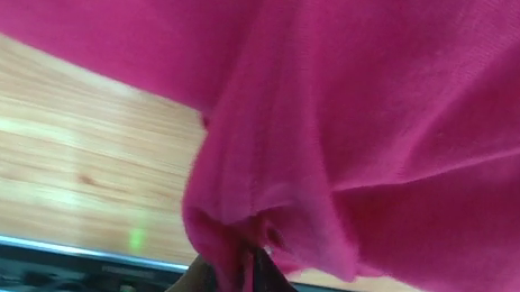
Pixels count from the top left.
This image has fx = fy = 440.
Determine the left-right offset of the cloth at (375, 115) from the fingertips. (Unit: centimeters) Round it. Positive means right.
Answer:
4
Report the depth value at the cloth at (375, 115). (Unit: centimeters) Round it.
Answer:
13
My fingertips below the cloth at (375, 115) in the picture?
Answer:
yes
